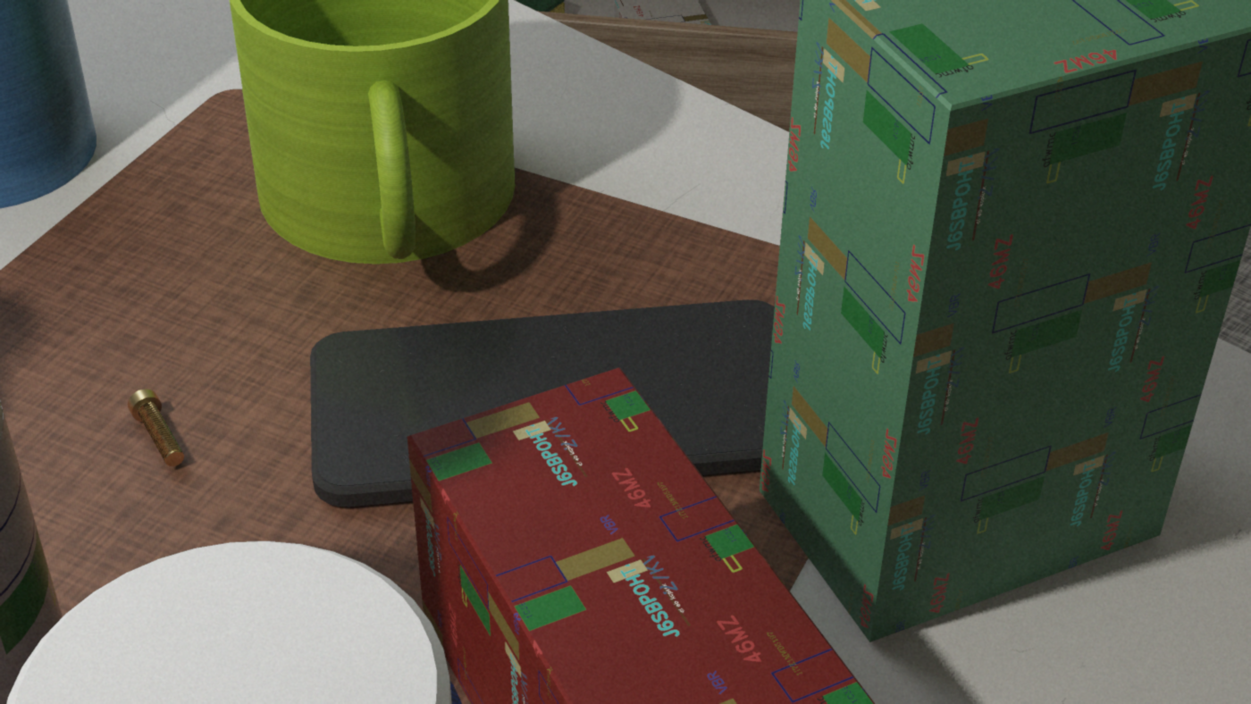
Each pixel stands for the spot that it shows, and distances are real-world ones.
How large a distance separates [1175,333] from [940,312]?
82mm

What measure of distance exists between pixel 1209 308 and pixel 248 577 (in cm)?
26.7

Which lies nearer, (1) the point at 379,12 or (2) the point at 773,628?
(2) the point at 773,628

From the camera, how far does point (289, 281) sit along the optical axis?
0.606m

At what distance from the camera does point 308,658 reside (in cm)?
29.8

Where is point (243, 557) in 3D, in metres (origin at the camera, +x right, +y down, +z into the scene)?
(-0.066, 0.035, 0.315)

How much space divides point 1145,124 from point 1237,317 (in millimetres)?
1432

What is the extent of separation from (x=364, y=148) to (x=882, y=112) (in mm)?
227

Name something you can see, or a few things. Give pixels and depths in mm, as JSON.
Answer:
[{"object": "phone", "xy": [526, 356], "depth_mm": 566}, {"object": "mug", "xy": [384, 98], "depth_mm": 557}]

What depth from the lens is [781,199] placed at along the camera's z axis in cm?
64.5

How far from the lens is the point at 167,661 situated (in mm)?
297

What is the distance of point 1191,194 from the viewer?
432 millimetres

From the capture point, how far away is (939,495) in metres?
0.462

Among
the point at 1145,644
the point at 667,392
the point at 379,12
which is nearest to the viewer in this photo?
the point at 1145,644

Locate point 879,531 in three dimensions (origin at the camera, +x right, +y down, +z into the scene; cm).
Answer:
(6.5, 4.6, 46.6)

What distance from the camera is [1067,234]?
1.381 feet

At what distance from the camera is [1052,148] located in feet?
1.314

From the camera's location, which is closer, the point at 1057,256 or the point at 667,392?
the point at 1057,256
